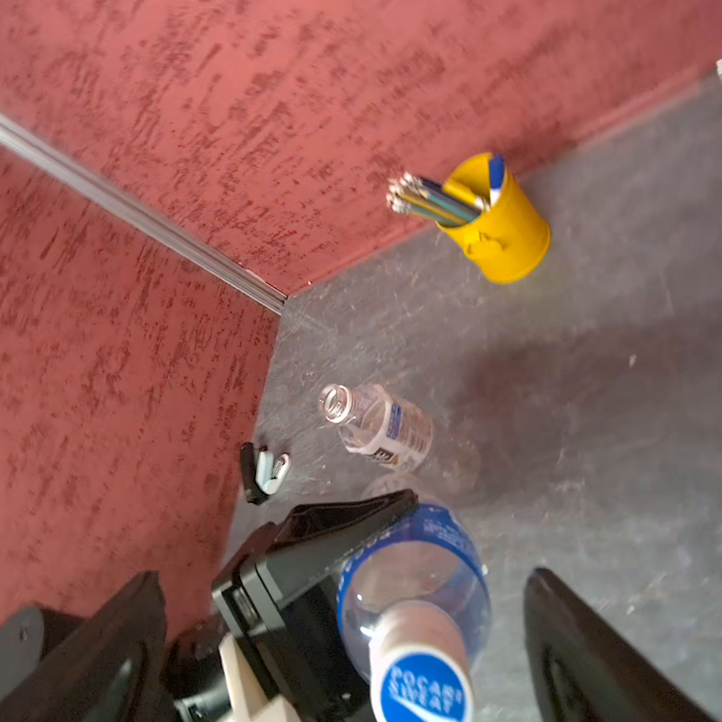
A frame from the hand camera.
my fingertips and the small white cap at (420, 686): how far apart?
A) 3 cm
B) 2 cm
C) 7 cm
D) 5 cm
D
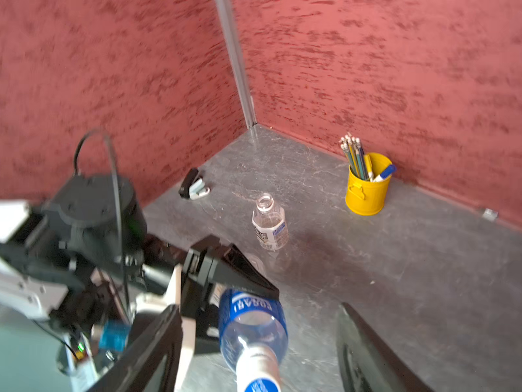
my fingertips and the wide white cap at (257, 364): how far apart?
A) 9 cm
B) 18 cm
C) 4 cm
D) 36 cm
A
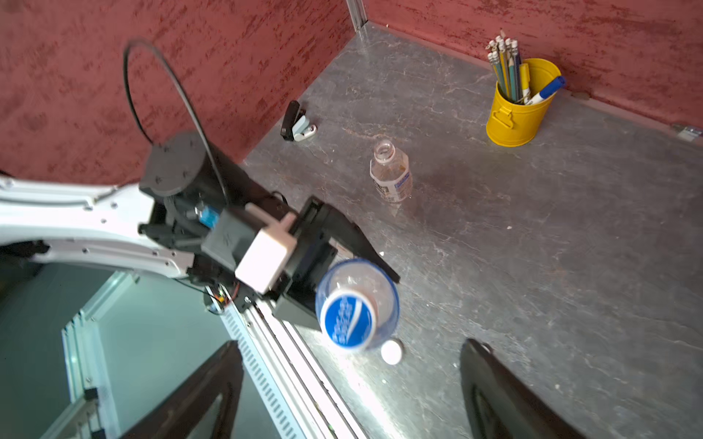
my fingertips and the blue-and-white cap: how far apart?
A) 5 cm
B) 3 cm
B
